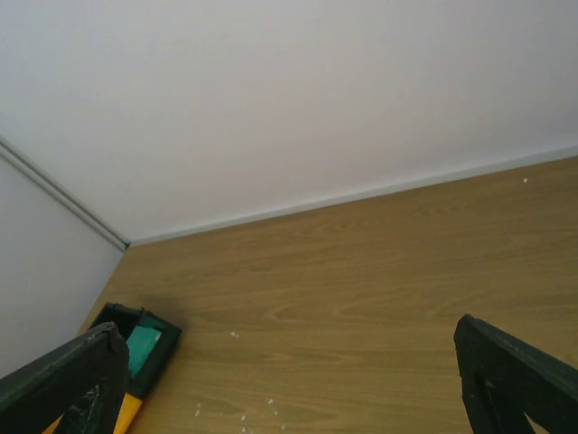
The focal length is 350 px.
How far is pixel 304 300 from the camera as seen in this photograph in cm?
56.7

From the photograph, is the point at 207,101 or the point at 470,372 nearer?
the point at 470,372

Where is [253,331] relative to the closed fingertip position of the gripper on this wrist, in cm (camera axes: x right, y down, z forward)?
(-6.1, 15.1, 48.0)

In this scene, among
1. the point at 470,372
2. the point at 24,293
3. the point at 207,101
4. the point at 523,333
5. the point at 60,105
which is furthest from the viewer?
the point at 24,293

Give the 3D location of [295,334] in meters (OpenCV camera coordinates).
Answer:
(0.008, 0.175, 0.532)

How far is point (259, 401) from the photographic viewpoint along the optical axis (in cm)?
48.9

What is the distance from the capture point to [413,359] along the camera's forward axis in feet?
1.413

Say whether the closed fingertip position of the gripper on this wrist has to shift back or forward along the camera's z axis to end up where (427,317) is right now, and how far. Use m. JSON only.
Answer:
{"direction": "forward", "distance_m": 0.360}

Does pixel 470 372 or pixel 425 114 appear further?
pixel 425 114

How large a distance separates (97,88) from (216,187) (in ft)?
0.919

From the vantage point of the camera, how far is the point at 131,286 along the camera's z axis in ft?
2.734

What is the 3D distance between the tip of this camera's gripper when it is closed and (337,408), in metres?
0.398

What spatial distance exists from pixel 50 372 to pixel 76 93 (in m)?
0.708

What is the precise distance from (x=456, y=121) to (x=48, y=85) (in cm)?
70.4

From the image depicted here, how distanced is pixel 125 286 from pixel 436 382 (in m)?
0.720

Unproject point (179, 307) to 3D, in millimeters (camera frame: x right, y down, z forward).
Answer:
(-221, 177, 700)

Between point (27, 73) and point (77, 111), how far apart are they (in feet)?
0.305

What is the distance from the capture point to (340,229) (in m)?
0.632

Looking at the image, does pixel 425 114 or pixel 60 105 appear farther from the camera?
pixel 60 105

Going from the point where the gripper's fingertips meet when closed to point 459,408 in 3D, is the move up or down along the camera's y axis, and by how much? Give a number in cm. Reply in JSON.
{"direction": "down", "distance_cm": 17.1}

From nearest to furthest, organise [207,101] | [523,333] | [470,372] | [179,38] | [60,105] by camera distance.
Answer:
[470,372], [523,333], [179,38], [207,101], [60,105]

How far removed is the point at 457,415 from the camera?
373mm

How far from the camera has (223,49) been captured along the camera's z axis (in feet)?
1.701

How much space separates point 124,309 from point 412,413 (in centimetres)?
52.1

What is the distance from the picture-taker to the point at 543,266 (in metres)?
0.429

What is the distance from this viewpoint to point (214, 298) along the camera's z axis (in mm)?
669

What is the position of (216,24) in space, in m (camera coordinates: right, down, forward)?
(-0.104, -0.272, 0.493)
